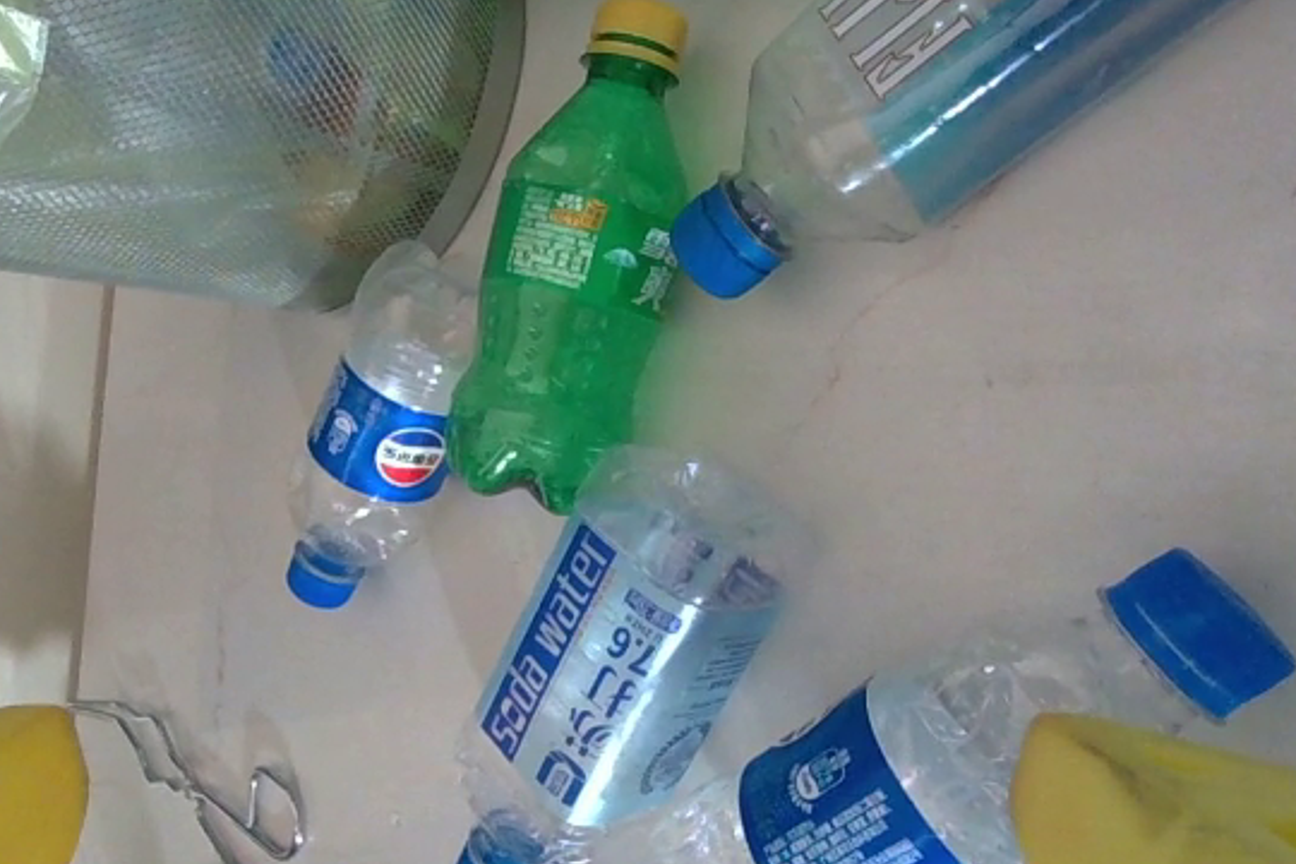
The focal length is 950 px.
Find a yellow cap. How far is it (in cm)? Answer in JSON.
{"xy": [632, 25], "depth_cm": 28.8}
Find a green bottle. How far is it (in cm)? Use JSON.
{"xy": [579, 262], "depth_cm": 28.0}
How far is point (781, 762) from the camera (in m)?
0.23
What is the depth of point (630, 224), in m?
0.28
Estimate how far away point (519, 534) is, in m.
0.36
